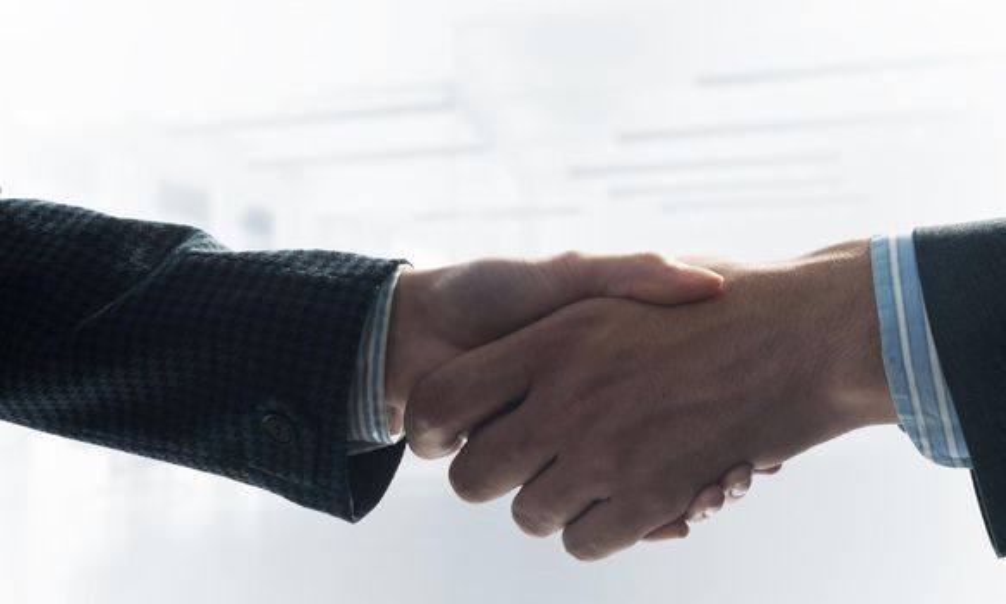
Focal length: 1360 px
(1) Depth of the point at (x=872, y=351) from the viewer? Answer in a sentence.
Solution: The distance from the camera to the point at (x=872, y=351) comes out to 480 mm.
(2) Depth of the striped shirt cuff at (x=913, y=354) from the viewer? Answer in a sentence.
Solution: The distance from the camera to the striped shirt cuff at (x=913, y=354) comes out to 471 mm.
(3) Depth of the point at (x=204, y=290) from the viewer? Answer in a sentence.
Solution: The distance from the camera to the point at (x=204, y=290) comes out to 516 mm.
(4) Depth of the point at (x=263, y=463) from the viewer? Answer in a sentence.
Solution: The distance from the camera to the point at (x=263, y=463) comes out to 501 mm.
(5) Depth of the point at (x=168, y=346) from the viewer? Answer in a sentence.
Solution: The distance from the camera to the point at (x=168, y=346) comes out to 506 mm.
(6) Not the pixel distance, the real one: how far is the striped shirt cuff at (x=913, y=354) from the point at (x=168, y=346)? Answer in a sentence.
Solution: The striped shirt cuff at (x=913, y=354) and the point at (x=168, y=346) sit about 268 mm from each other.
